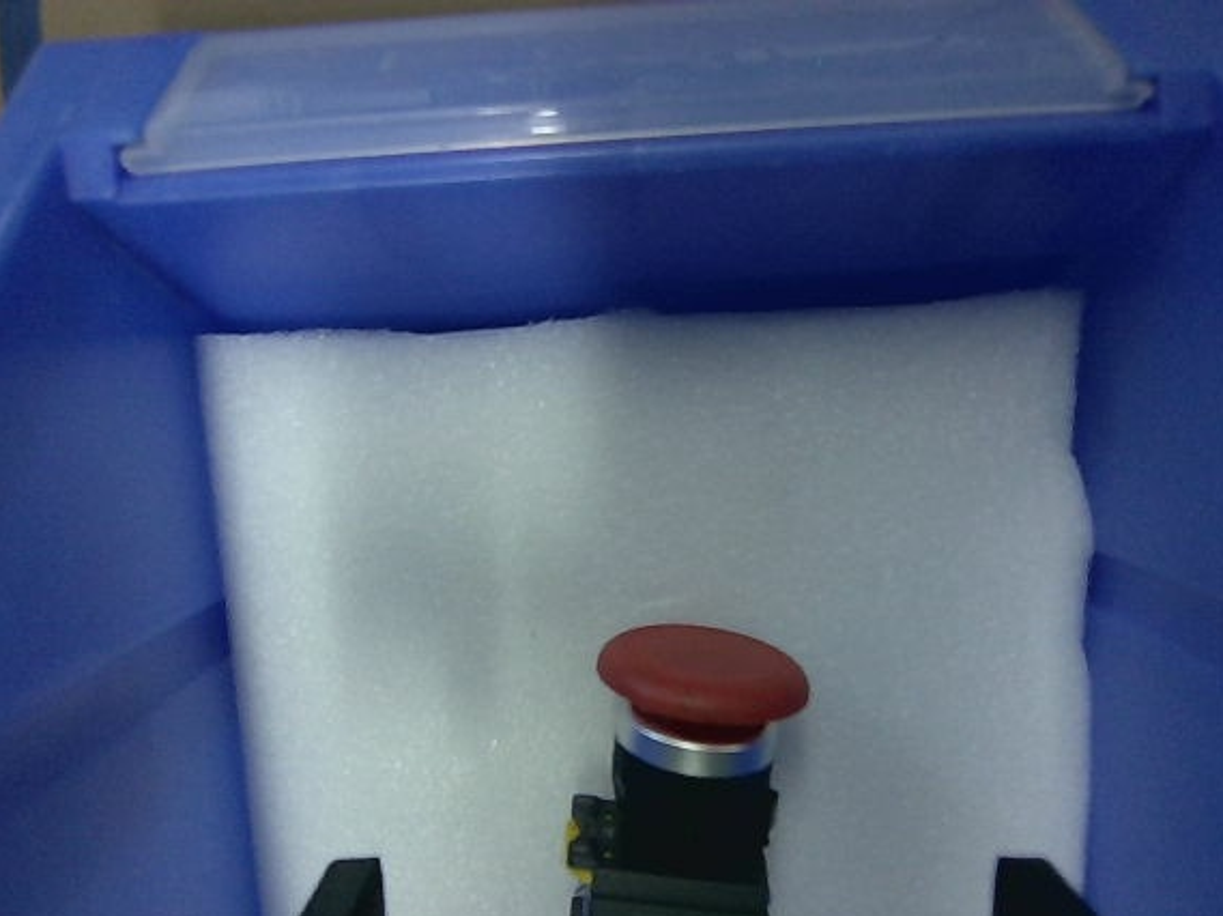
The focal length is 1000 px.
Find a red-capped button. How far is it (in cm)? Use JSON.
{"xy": [697, 682], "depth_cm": 16.3}
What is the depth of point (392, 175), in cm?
15.1
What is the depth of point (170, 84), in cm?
16.1
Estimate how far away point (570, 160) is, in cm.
14.9
